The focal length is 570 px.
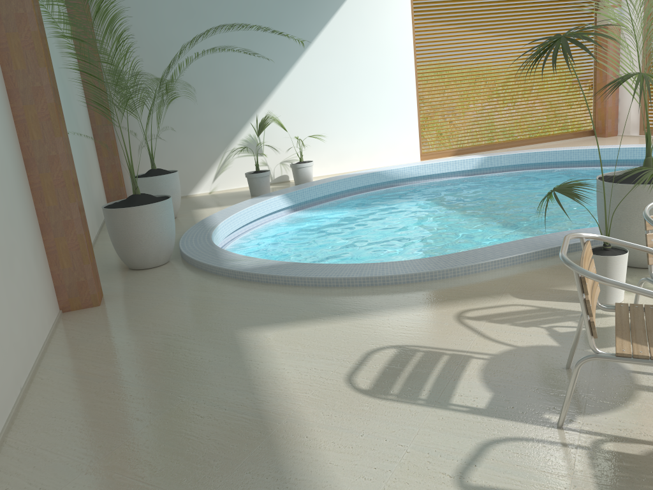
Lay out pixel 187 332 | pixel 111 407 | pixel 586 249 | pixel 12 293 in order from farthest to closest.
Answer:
pixel 187 332
pixel 12 293
pixel 111 407
pixel 586 249

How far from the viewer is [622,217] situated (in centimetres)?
400

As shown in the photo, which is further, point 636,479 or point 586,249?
point 586,249

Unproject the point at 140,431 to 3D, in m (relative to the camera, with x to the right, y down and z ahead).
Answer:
(-0.89, 0.90, 2.72)

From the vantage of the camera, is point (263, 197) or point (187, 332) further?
point (263, 197)

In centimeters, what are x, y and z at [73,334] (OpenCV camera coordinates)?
(-182, 64, 406)

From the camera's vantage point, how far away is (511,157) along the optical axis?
33.4ft

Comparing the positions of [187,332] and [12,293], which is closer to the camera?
[12,293]

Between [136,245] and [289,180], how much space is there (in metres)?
5.15

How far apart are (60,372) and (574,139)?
36.5 ft

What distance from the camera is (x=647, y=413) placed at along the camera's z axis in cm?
244

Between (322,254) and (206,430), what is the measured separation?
149 inches

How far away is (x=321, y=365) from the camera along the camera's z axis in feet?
10.4

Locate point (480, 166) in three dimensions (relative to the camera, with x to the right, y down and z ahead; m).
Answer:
(2.78, -1.41, 10.22)

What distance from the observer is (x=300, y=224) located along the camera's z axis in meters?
7.94

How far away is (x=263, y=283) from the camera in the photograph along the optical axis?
471 centimetres

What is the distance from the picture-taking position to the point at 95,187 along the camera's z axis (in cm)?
802

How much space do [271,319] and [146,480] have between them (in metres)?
1.67

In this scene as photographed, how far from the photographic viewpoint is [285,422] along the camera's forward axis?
267 cm

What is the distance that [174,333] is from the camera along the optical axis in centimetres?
387

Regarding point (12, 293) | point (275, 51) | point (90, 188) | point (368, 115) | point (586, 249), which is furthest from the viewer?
point (368, 115)

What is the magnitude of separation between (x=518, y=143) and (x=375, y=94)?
334 centimetres

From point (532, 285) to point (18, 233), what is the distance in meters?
3.53
